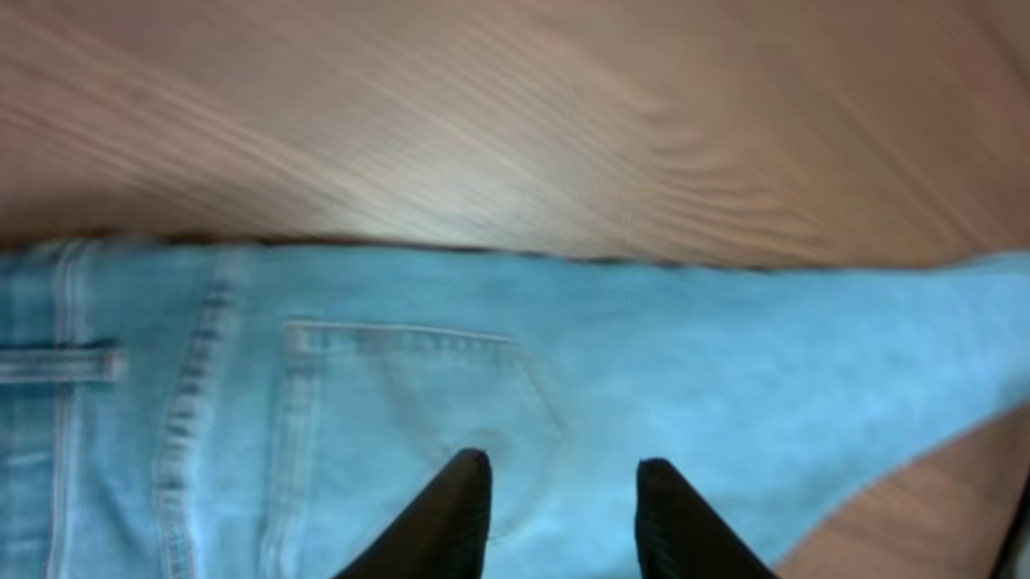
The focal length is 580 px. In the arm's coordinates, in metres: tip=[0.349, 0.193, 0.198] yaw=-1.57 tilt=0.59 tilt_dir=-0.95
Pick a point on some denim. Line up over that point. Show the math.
Denim: at (249, 385)
Going straight down, the gripper lands at: (358, 295)
Error right in the image ≈ -0.048 m
Error up in the image ≈ -0.037 m
Image right, in the arm's axes = (cos(yaw), sin(yaw)) = (cos(-1.57), sin(-1.57)) = (0.001, -1.000)
Image up, in the arm's axes = (-sin(yaw), cos(yaw)) = (1.000, 0.001)
Move = error right × image right + error up × image up = -0.048 × (0.001, -1.000) + (-0.037) × (1.000, 0.001) = (-0.037, 0.048) m
New position = tip + move = (0.349, 0.193) + (-0.037, 0.048) = (0.312, 0.241) m
Length of the move = √((-0.037)² + 0.048²) = 0.061 m
Lined up before moving (within 0.02 m)? 0.061 ≥ 0.02, so no
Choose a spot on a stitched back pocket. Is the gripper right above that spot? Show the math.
Stitched back pocket: at (401, 394)
Going straight down, the gripper lands at: (358, 295)
Error right in the image ≈ 0.019 m
Error up in the image ≈ -0.051 m
Image right, in the arm's axes = (cos(yaw), sin(yaw)) = (cos(-1.57), sin(-1.57)) = (0.001, -1.000)
Image up, in the arm's axes = (-sin(yaw), cos(yaw)) = (1.000, 0.001)
Move = error right × image right + error up × image up = 0.019 × (0.001, -1.000) + (-0.051) × (1.000, 0.001) = (-0.051, -0.019) m
New position = tip + move = (0.349, 0.193) + (-0.051, -0.019) = (0.298, 0.174) m
Length of the move = √((-0.051)² + (-0.019)²) = 0.054 m
Lined up (within 0.02 m)? 0.054 ≥ 0.02, so no
